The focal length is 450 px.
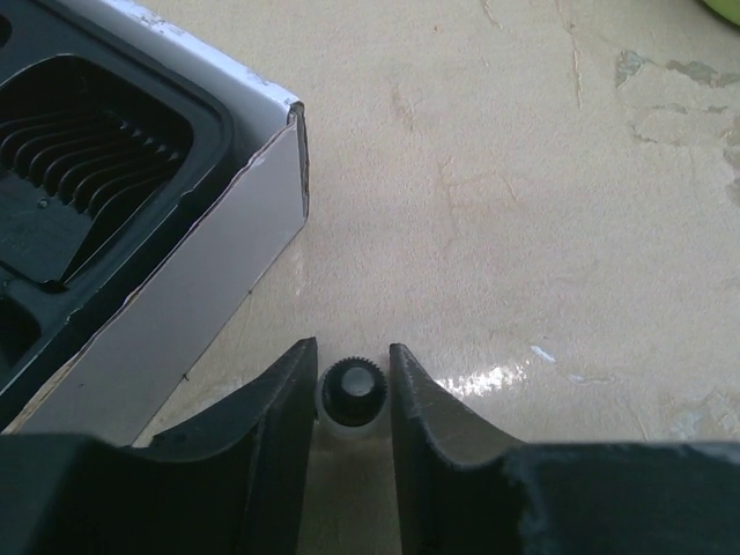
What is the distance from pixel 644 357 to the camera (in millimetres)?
167

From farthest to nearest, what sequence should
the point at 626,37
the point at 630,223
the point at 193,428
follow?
1. the point at 626,37
2. the point at 630,223
3. the point at 193,428

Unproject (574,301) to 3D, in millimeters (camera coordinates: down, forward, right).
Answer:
(8, 172, 75)

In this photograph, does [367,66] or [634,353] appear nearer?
[634,353]

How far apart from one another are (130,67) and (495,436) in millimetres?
129

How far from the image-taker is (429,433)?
0.079 m

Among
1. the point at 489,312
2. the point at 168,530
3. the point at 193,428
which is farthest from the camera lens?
the point at 489,312

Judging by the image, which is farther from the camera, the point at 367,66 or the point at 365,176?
the point at 367,66

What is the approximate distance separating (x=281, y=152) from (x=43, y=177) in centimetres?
6.2

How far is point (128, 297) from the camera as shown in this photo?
95 mm

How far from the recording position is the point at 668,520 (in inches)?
1.20

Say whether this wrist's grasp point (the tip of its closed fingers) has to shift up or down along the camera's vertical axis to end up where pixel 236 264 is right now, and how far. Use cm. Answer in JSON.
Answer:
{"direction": "up", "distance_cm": 2.9}

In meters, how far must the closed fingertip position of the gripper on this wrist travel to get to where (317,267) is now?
0.037

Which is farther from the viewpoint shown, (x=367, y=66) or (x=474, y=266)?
(x=367, y=66)

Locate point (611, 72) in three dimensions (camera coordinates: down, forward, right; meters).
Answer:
(-0.103, 0.219, 0.115)

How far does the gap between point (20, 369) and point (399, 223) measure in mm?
124

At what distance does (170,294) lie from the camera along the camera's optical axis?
4.27 inches

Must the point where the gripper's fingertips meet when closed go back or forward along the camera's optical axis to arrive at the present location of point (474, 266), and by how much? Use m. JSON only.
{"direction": "forward", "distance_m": 0.024}

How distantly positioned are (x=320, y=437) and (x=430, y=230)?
0.086 m

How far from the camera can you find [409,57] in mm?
208

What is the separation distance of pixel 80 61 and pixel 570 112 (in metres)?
0.191

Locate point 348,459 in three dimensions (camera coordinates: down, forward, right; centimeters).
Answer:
(5.7, 14.3, -0.9)

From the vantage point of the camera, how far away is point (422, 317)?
16.3 centimetres

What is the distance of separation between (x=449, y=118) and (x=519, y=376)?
113 millimetres

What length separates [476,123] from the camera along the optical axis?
19.8 cm

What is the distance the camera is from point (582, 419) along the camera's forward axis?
156 millimetres

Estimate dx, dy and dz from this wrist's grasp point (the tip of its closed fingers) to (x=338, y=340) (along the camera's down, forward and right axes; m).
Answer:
(-0.004, 0.008, -0.005)
